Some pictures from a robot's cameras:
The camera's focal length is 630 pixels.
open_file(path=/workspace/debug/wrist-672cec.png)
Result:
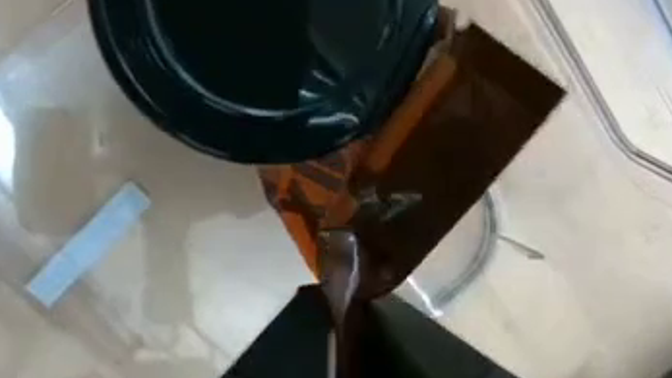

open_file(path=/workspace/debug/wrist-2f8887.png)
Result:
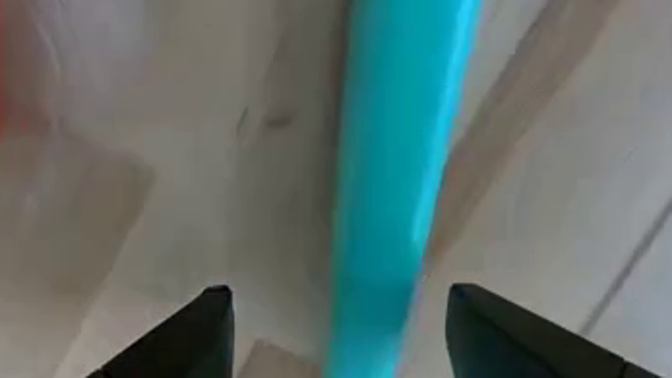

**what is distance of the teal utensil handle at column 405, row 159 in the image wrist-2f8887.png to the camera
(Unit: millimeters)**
103 millimetres

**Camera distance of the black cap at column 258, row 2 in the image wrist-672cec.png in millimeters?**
80 millimetres

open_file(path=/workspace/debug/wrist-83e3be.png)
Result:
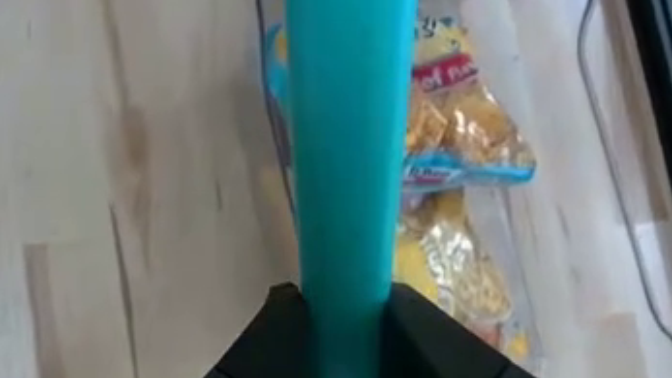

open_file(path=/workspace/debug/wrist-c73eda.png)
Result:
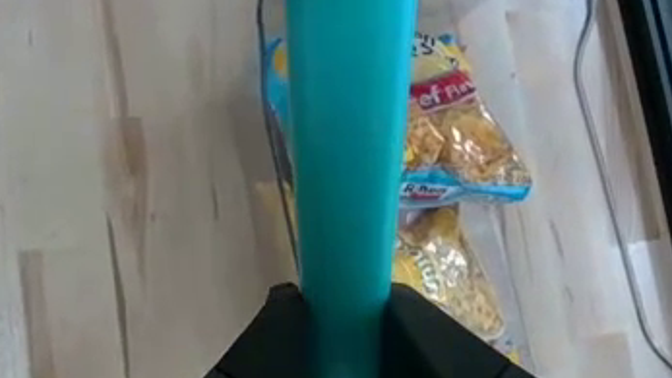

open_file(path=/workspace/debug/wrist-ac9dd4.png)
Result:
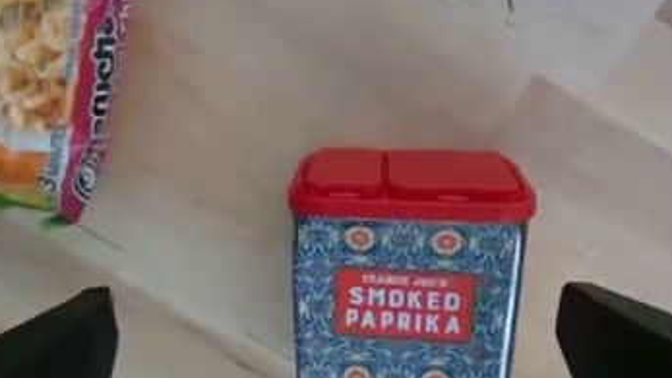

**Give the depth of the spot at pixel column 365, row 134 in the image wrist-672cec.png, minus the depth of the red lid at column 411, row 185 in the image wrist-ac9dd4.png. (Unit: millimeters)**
-79 millimetres

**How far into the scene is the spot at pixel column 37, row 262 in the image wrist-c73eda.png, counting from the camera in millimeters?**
298 millimetres

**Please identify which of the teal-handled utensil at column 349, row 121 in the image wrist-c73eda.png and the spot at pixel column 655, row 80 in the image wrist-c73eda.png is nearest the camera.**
The teal-handled utensil at column 349, row 121 in the image wrist-c73eda.png

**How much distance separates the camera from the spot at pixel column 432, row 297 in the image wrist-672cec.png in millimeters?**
215 millimetres

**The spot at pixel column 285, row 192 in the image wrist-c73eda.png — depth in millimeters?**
337 millimetres

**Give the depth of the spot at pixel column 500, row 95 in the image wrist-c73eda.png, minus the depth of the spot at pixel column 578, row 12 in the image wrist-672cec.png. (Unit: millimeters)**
205 millimetres

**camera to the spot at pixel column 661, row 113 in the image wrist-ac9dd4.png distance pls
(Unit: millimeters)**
200 millimetres

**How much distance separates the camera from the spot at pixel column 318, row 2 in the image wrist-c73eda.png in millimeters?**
73 millimetres

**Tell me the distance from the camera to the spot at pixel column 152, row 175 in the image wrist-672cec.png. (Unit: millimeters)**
184 millimetres

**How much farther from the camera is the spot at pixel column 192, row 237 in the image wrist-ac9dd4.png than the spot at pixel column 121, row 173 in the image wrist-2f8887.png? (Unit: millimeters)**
115 millimetres

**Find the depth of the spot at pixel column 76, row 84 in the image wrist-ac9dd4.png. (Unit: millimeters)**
173 millimetres

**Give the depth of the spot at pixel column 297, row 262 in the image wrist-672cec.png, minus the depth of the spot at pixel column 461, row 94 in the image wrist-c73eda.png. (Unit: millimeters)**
-123 millimetres

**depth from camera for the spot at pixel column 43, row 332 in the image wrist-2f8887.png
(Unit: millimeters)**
111 millimetres

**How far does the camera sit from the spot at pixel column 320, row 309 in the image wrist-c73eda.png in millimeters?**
98 millimetres

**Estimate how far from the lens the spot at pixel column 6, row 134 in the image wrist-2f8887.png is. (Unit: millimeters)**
101 millimetres

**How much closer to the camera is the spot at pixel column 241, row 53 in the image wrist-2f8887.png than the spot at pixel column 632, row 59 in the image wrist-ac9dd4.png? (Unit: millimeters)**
90 millimetres

